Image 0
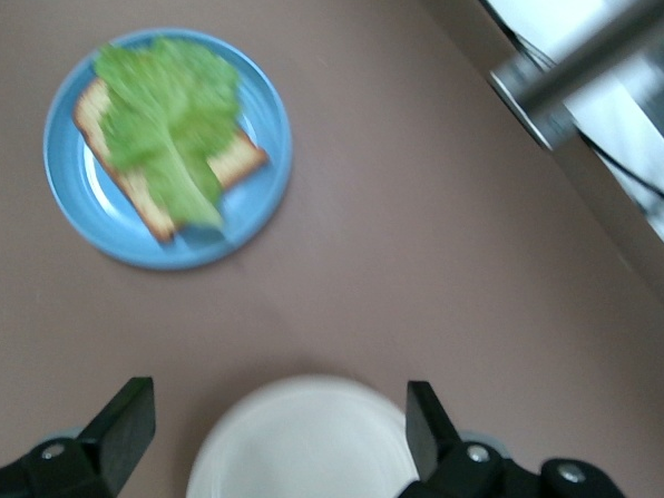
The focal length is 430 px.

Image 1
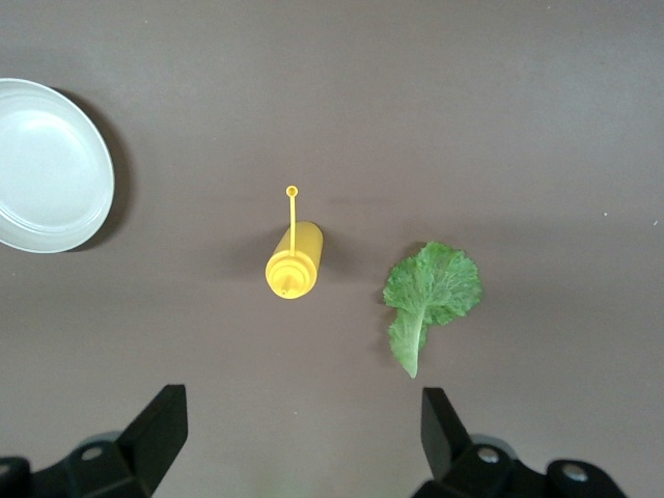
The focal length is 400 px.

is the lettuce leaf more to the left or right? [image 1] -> right
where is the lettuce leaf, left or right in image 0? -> left
